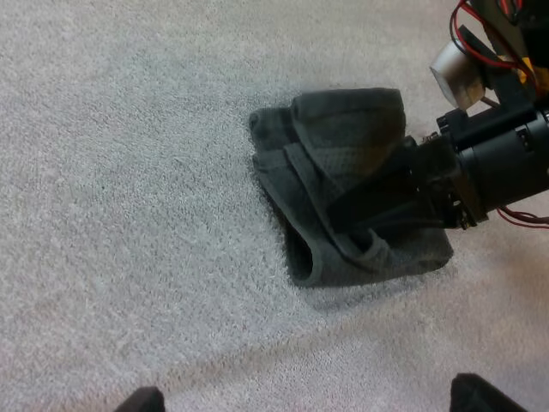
**Question:** Give me the difference in range between the spot at pixel (x=202, y=15) and the spot at pixel (x=387, y=192), the first being farther.
[a] 5.2 in
[b] 8.0 in
[c] 2.2 in
[d] 3.4 in
**Answer:** d

**Question:** How far from the camera would you say the spot at pixel (x=13, y=164) is?
[a] 6.4 in
[b] 3.7 in
[c] 11.0 in
[d] 19.0 in
**Answer:** c

**Question:** Compare the spot at pixel (x=87, y=63) with the spot at pixel (x=228, y=47): which one is closer to the camera?
[a] the spot at pixel (x=228, y=47)
[b] the spot at pixel (x=87, y=63)
**Answer:** b

**Question:** Measure how far the spot at pixel (x=387, y=192) and the spot at pixel (x=87, y=63) are from each other.
[a] 75.6 in
[b] 7.9 in
[c] 35.6 in
[d] 16.8 in
**Answer:** b

**Question:** Does the spot at pixel (x=477, y=187) lie farther from the camera than the spot at pixel (x=21, y=286)?
[a] No
[b] Yes
**Answer:** b

